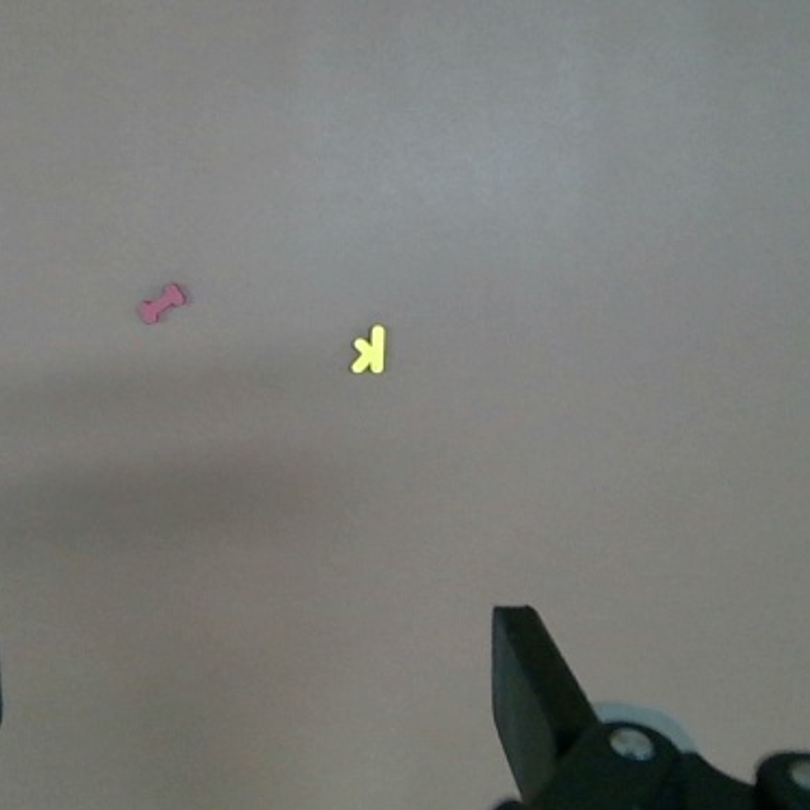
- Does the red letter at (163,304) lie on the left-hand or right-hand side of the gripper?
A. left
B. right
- A
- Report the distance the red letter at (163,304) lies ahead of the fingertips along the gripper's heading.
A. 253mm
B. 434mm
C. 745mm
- B
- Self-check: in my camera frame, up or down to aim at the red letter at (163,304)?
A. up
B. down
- A
